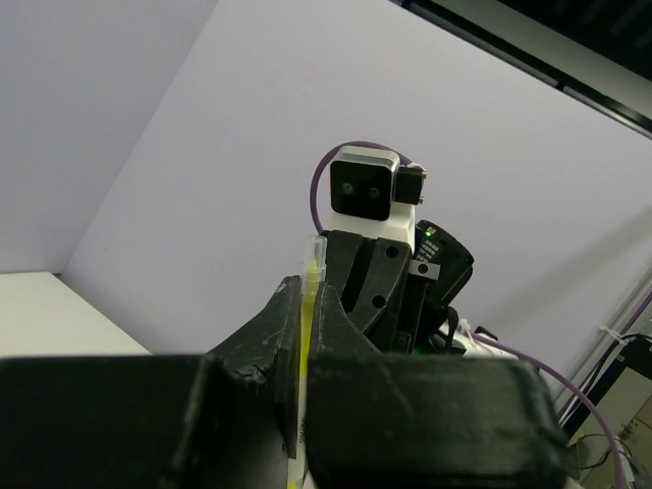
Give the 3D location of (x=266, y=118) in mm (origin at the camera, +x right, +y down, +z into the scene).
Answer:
(-123, -266, 821)

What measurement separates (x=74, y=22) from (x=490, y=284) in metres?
0.813

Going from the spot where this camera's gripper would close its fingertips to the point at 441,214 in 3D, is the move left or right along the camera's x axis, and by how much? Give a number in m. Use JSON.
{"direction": "right", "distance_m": 0.219}

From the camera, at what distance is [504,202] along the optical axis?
0.717 metres

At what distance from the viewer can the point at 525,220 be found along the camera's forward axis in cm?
70.9

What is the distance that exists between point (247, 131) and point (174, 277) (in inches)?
13.71

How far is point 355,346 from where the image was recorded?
0.087 meters

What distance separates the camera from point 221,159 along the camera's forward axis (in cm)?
84.3

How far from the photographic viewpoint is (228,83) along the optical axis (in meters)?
0.838

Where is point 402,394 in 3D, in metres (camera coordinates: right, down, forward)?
(0.006, 0.012, 0.032)

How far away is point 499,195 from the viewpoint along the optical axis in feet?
2.359

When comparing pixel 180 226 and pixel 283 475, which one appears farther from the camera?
pixel 180 226

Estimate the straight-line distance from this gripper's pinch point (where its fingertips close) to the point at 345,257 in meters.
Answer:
0.085

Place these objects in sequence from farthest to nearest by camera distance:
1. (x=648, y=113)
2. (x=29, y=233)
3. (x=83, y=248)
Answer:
(x=648, y=113)
(x=83, y=248)
(x=29, y=233)

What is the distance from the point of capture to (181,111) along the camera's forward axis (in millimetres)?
860

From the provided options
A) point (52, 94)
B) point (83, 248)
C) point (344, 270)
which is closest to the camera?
point (344, 270)

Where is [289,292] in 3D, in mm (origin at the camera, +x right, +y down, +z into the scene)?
(-12, 14, 130)

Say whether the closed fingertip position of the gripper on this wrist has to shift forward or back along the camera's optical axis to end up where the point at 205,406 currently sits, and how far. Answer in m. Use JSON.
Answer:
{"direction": "back", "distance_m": 0.109}

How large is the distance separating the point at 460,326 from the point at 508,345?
0.348 metres

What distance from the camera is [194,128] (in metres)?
0.855

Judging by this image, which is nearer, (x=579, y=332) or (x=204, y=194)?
(x=579, y=332)

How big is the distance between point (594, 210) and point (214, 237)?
0.720 m

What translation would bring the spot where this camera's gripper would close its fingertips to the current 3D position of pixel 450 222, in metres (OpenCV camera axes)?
(0.235, -0.063, 0.585)

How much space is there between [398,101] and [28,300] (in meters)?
0.788

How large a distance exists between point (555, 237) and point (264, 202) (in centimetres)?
55.1

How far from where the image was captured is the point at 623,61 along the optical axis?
248.2 cm

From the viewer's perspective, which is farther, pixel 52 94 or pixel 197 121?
pixel 197 121
